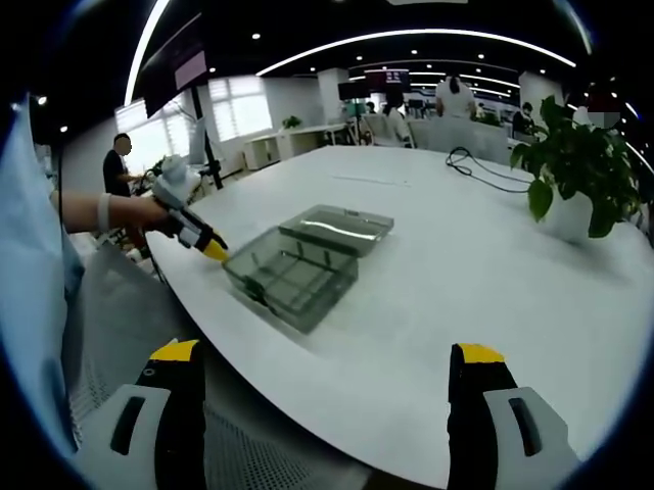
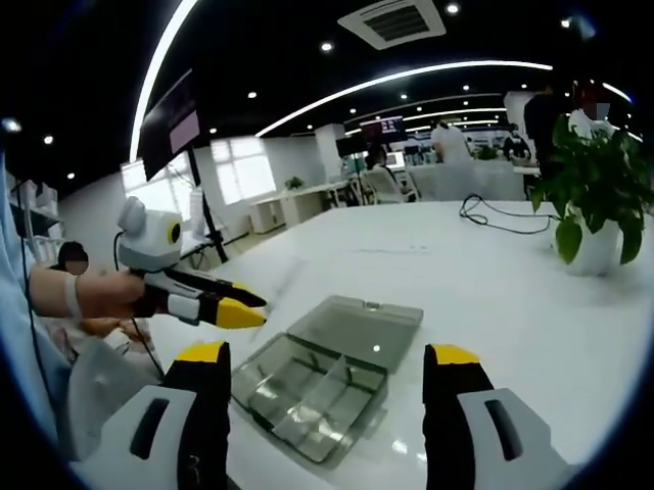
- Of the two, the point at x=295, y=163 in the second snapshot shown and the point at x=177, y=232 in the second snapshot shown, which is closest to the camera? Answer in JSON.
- {"answer": "point at x=177, y=232 in the second snapshot shown"}
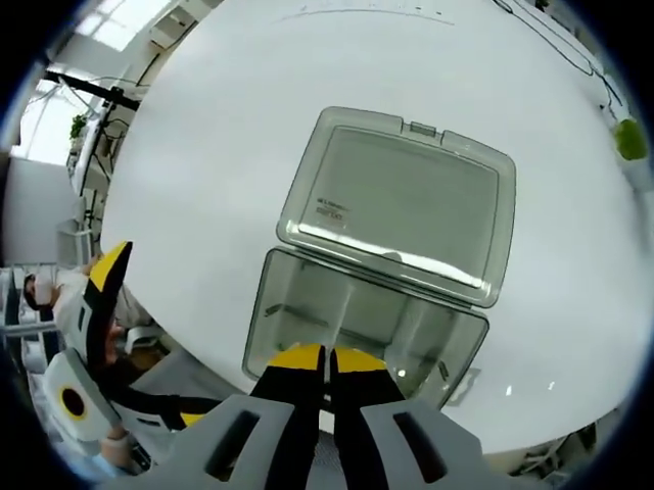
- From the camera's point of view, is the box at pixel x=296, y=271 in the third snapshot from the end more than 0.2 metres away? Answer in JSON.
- {"answer": true}
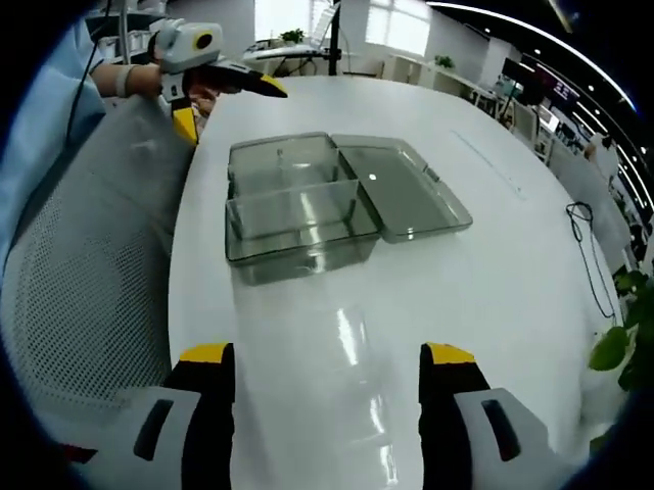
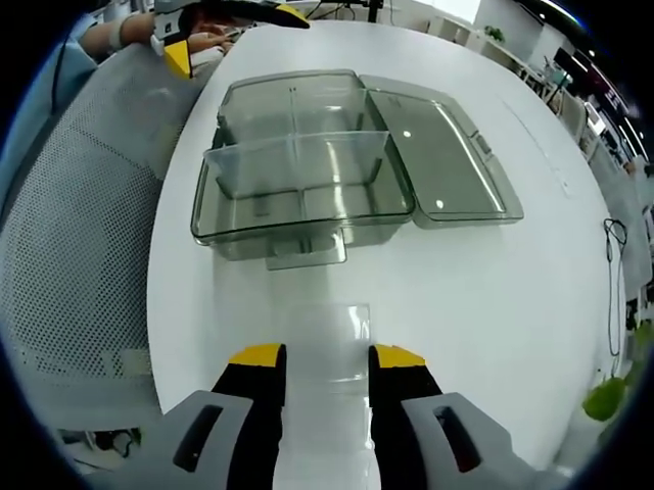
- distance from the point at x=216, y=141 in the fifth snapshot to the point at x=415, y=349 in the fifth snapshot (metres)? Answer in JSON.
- {"answer_m": 0.19}
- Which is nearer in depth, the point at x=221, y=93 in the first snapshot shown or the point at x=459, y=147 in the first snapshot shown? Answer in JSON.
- {"answer": "point at x=459, y=147 in the first snapshot shown"}
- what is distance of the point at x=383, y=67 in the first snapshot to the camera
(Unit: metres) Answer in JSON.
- {"answer_m": 3.74}
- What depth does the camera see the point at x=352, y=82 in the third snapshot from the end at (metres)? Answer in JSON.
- {"answer_m": 0.17}
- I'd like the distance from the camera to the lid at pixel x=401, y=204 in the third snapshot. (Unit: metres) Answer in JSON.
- {"answer_m": 0.14}
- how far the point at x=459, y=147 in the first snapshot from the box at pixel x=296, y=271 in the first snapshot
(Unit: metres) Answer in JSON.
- {"answer_m": 0.74}
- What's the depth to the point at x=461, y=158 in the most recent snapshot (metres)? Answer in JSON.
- {"answer_m": 0.14}
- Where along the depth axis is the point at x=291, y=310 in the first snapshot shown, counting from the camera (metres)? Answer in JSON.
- {"answer_m": 0.20}
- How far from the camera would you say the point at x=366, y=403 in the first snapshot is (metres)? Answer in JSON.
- {"answer_m": 0.15}
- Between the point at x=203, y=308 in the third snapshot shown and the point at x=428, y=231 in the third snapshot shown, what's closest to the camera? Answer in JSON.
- {"answer": "point at x=428, y=231 in the third snapshot shown"}
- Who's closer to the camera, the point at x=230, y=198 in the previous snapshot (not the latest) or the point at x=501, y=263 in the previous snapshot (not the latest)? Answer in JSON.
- {"answer": "point at x=230, y=198 in the previous snapshot (not the latest)"}
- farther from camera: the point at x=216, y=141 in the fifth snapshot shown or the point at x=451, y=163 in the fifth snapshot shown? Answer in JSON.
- {"answer": "point at x=451, y=163 in the fifth snapshot shown"}
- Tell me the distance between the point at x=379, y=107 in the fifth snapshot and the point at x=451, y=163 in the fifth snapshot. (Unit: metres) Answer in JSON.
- {"answer_m": 0.08}
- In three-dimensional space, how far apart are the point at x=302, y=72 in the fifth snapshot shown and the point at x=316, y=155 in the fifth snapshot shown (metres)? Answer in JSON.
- {"answer_m": 0.11}
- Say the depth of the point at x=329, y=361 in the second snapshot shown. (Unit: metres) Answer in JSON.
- {"answer_m": 0.24}
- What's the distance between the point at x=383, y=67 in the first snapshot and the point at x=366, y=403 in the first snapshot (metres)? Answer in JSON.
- {"answer_m": 5.95}
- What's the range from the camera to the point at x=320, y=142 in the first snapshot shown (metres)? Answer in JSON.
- {"answer_m": 3.99}
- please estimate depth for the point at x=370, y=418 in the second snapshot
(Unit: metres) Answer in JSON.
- {"answer_m": 0.17}
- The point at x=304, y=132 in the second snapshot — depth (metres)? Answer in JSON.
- {"answer_m": 5.67}
